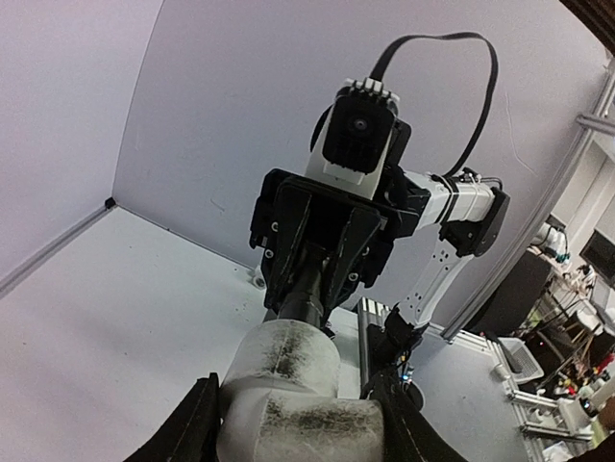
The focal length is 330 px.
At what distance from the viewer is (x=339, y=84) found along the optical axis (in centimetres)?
64.1

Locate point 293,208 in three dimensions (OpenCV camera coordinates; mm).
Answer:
(-4, -10, 201)

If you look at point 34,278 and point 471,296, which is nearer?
point 34,278

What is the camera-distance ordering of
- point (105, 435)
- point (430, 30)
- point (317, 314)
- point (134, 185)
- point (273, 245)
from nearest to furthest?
point (317, 314) → point (273, 245) → point (105, 435) → point (430, 30) → point (134, 185)

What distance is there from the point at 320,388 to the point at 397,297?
83.3 cm

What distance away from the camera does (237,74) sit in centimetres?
65.6

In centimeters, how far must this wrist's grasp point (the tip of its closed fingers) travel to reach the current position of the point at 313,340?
1.8

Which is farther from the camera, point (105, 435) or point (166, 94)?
point (166, 94)

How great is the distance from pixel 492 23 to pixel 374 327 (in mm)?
770

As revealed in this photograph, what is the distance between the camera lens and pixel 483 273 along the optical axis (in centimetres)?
80.0

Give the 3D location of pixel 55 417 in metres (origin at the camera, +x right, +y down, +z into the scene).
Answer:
(-0.345, 0.270, 0.316)

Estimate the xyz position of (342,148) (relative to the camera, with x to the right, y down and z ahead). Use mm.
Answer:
(26, -46, 194)

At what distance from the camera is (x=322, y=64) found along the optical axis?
62.5 cm

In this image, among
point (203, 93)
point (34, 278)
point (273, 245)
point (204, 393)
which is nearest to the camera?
point (204, 393)

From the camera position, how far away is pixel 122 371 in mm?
439

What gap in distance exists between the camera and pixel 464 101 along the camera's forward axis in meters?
0.616

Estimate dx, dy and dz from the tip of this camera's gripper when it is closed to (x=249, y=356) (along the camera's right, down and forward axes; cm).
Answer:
(-1.6, -1.2, 0.1)

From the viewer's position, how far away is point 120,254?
0.654 m

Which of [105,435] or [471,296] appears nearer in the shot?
[105,435]

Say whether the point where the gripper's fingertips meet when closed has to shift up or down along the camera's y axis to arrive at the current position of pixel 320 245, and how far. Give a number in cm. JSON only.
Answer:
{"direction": "up", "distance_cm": 3.8}

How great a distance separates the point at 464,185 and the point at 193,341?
1.728ft

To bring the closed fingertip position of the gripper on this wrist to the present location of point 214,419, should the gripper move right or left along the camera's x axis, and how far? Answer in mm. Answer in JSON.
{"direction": "left", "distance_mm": 21}

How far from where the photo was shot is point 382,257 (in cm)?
24.0

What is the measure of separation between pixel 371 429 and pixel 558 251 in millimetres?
2298

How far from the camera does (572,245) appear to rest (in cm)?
430.7

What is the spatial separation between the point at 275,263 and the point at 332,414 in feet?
0.358

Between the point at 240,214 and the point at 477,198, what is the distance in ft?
1.801
